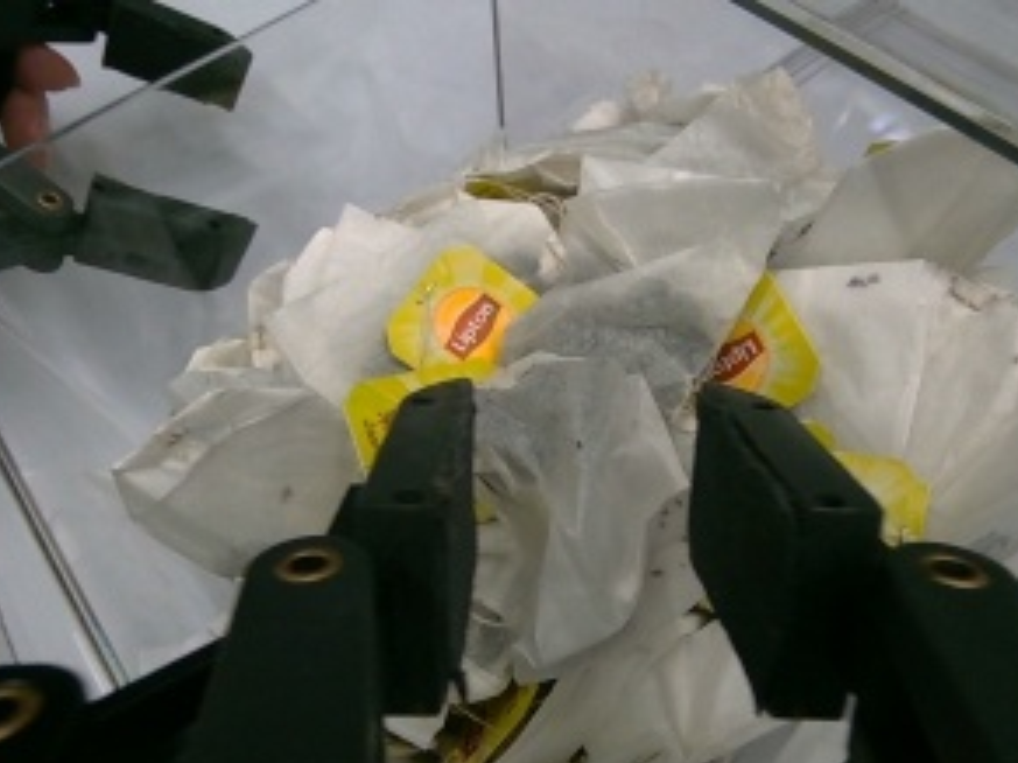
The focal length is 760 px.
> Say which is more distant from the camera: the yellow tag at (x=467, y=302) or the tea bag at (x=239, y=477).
yellow tag
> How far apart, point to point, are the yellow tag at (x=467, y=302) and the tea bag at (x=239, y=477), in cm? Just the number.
5.3
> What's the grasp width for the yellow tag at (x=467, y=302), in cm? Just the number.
2.0
